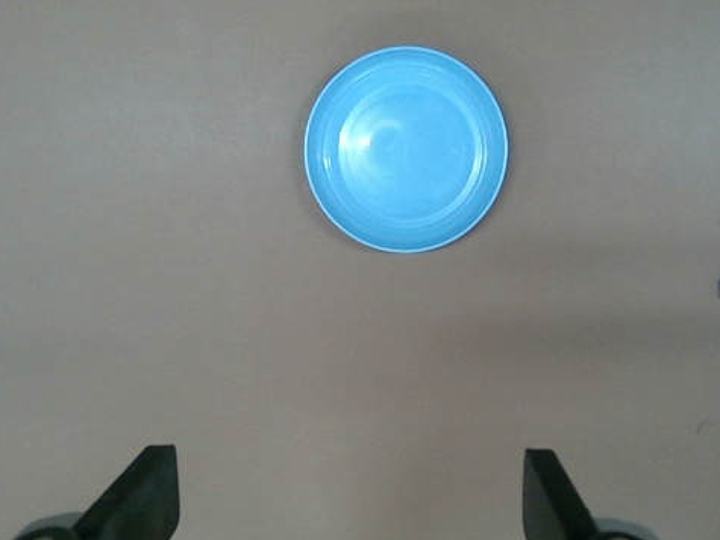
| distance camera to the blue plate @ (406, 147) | 59 centimeters. |
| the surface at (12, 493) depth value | 69 centimeters. |
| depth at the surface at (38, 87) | 61 centimeters. |
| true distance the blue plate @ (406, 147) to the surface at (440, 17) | 13 centimeters. |
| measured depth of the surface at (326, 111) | 58 centimeters. |
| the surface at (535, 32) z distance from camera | 57 centimeters. |
